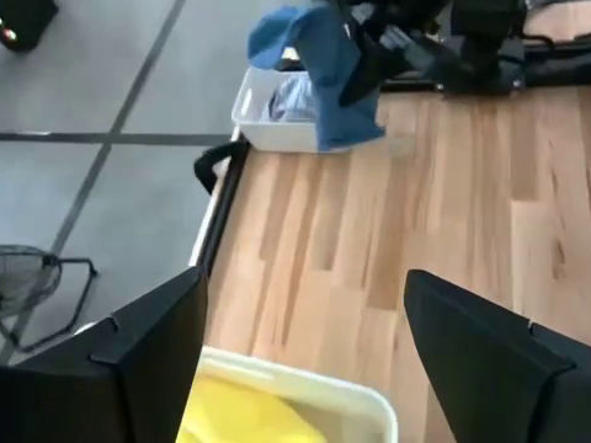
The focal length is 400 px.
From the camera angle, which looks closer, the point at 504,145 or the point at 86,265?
the point at 504,145

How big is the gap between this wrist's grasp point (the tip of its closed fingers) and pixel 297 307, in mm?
455

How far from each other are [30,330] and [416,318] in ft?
6.58

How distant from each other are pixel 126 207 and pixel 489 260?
1736 mm

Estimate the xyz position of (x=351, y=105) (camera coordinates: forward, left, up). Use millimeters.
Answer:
(434, -60, 125)

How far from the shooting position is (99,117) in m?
2.29

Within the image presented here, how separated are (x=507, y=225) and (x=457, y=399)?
0.52m

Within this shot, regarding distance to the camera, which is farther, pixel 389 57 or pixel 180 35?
pixel 180 35

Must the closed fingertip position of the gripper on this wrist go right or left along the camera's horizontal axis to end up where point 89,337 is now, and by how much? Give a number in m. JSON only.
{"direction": "left", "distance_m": 0.039}

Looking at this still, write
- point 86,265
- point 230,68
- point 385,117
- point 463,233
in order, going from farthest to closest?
1. point 230,68
2. point 86,265
3. point 385,117
4. point 463,233

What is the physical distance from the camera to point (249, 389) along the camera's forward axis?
0.45m

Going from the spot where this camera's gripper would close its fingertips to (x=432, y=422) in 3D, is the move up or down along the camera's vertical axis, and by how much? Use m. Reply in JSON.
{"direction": "down", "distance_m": 0.207}

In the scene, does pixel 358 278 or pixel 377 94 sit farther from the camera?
pixel 358 278

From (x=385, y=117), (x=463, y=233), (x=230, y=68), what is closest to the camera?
(x=463, y=233)

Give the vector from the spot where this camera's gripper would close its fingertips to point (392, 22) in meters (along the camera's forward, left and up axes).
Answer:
(0.255, -0.083, 0.199)

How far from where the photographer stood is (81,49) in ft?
8.82

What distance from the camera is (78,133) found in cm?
226.2

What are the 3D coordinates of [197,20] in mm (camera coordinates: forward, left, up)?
(2521, 629, 1290)

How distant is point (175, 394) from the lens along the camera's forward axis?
8.1cm

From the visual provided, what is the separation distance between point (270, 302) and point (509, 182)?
374 mm

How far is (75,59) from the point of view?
265.1 centimetres

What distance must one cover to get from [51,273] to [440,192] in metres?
1.48

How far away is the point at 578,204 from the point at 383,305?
28.4cm

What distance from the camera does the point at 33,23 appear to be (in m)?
2.84

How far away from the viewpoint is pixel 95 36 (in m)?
2.73

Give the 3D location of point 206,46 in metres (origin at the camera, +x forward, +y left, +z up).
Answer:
(2.367, 0.538, 1.053)

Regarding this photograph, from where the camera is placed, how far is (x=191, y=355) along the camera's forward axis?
90 millimetres
